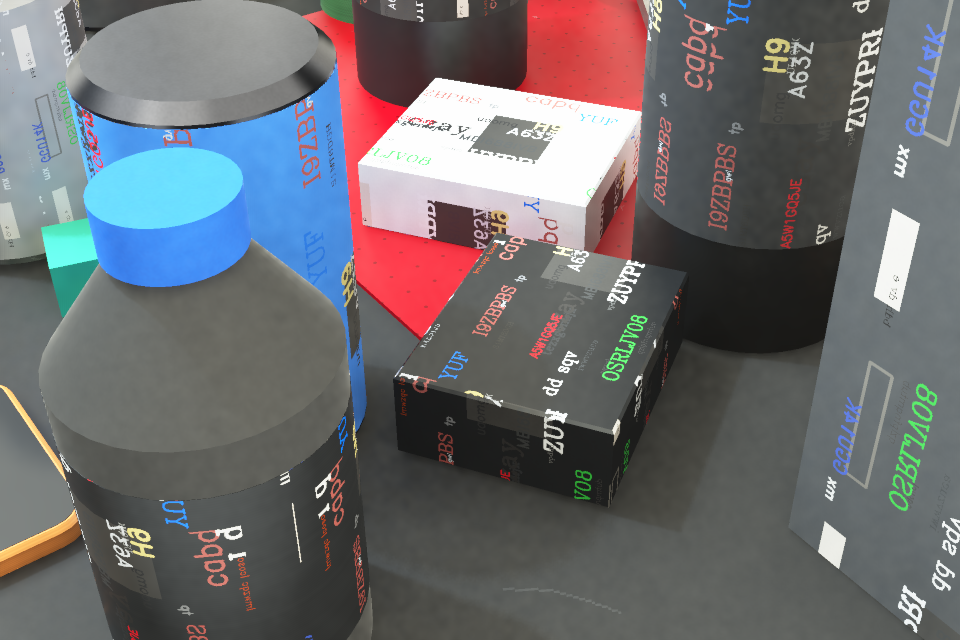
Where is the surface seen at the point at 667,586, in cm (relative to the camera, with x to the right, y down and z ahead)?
(4.9, 7.0, 33.0)

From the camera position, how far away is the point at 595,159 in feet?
1.473

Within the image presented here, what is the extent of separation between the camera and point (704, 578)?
1.090ft

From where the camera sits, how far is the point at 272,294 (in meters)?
0.253

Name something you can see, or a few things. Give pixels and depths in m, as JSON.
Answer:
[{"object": "bottle", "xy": [206, 418], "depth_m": 0.242}]

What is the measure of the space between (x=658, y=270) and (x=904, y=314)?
11.8 cm

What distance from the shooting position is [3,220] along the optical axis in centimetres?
43.5

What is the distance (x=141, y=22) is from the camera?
323 mm

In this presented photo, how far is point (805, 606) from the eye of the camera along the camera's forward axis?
12.77 inches

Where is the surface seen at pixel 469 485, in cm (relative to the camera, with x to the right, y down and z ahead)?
(-0.3, 4.7, 36.1)

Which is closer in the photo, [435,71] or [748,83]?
[748,83]

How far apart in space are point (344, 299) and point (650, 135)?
11.2 cm

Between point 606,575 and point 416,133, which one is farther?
point 416,133

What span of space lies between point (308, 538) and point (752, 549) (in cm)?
13.1

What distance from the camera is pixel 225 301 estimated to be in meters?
0.244

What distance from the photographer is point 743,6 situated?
0.338 metres

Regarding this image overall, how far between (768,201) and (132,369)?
203 millimetres
